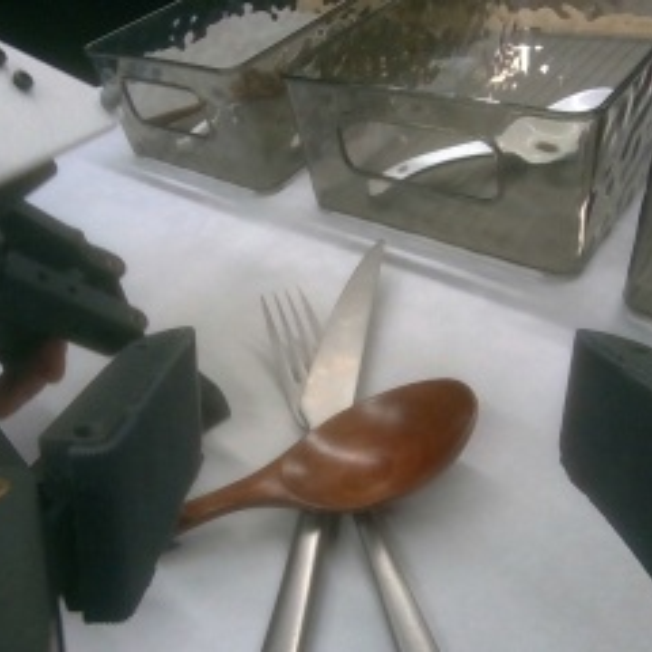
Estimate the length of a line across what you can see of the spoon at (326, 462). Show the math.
True size ≈ 2.8 cm
Edge pixels: (313, 429), (346, 510)
Size in the image = √((346 − 313)² + (510 − 429)²) = 87 px
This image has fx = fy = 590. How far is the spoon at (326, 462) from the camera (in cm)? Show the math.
Depth = focal length × true size / size in the image = 590 × 2.8 / 87 = 19.0 cm
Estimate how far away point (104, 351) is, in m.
0.202
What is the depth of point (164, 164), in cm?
41.0
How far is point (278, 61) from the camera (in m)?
0.316
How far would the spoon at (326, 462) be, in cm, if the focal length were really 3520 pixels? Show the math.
Depth = focal length × true size / size in the image = 3520 × 2.8 / 87 = 113.3 cm
